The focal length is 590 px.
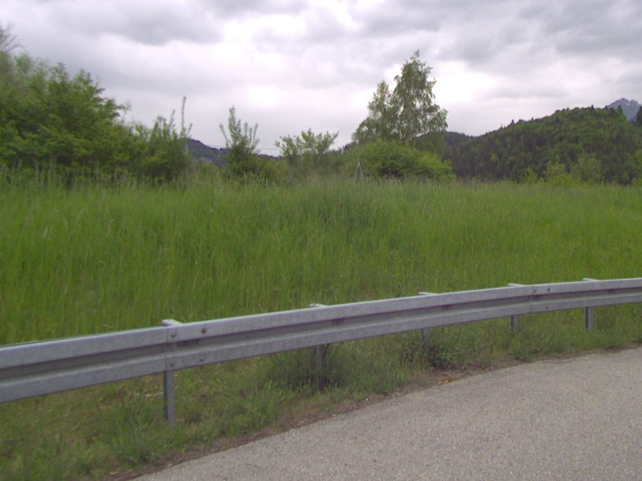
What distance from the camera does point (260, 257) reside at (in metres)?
8.23

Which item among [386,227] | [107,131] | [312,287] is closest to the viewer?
[312,287]

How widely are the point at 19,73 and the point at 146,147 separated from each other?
3153mm

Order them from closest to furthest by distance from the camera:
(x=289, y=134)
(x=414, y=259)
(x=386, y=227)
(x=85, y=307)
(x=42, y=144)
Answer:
(x=85, y=307) < (x=414, y=259) < (x=386, y=227) < (x=42, y=144) < (x=289, y=134)

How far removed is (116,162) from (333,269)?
333 inches

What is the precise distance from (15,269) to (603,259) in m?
9.46

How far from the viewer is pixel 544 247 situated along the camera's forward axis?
1109 cm

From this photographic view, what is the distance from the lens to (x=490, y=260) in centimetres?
985

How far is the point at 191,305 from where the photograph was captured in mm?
7005

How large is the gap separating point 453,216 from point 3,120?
30.9ft

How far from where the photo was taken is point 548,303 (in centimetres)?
638

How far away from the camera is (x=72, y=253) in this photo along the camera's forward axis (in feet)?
22.5

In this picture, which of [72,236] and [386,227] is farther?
[386,227]

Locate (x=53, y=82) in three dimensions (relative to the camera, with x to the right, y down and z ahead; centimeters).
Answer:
(-542, -312, 1228)

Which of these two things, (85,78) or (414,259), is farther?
(85,78)

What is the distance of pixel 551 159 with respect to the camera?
135 feet

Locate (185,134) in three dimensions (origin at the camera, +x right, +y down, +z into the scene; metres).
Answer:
(-3.46, -2.64, 15.39)

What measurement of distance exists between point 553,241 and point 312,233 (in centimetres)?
555

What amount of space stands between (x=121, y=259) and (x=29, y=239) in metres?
1.02

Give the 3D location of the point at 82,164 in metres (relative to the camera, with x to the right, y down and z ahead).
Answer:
(-5.21, -1.62, 13.26)

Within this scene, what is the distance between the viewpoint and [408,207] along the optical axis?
12048mm

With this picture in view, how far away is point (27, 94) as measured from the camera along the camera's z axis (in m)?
12.9

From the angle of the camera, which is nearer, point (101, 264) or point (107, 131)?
point (101, 264)
